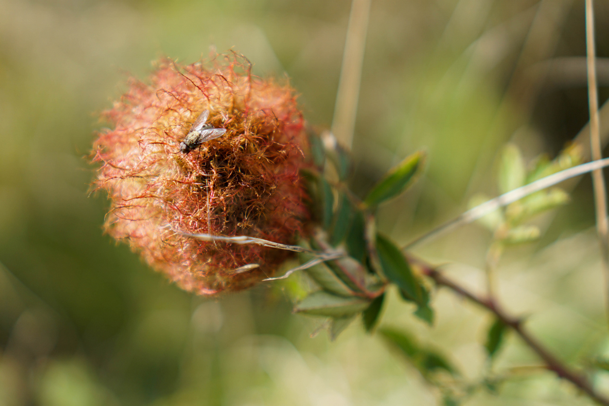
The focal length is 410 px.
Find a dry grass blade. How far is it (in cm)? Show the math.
Position in the image: (250, 241)
Edges: (176, 231), (323, 253)
Size in pixels = √((323 − 176)² + (253 − 231)²) = 149 px
True size ≈ 2.3 cm
Depth = focal length × true size / size in pixels = 410 × 2.3 / 149 = 6.3 cm
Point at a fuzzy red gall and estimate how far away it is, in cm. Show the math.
Position in the image: (206, 172)
Edges: (185, 67), (224, 291)
Size in pixels = √((224 − 185)² + (291 − 67)²) = 227 px
True size ≈ 4.2 cm
Depth = focal length × true size / size in pixels = 410 × 4.2 / 227 = 7.6 cm
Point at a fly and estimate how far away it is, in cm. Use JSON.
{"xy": [200, 134], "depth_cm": 6.8}
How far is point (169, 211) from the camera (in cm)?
7.2
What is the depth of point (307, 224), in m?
0.082
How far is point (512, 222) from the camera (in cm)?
10.2
